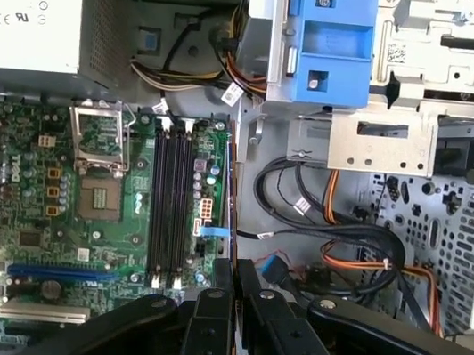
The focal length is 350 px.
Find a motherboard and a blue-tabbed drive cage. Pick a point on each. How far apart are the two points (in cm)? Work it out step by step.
Motherboard: at (106, 216), depth ≈ 34.2 cm
Blue-tabbed drive cage: at (334, 1), depth ≈ 18.3 cm
Difference in the image plane ≈ 21.2 cm
Depth difference = 34.2 − 18.3 = 15.9 cm
Straight-line distance = √(difference in the image plane² + depth difference²) = √(21.2² + 15.9²) = 26.5 cm
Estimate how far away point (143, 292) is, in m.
0.35
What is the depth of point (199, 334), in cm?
9.1
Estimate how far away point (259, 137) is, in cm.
32.6
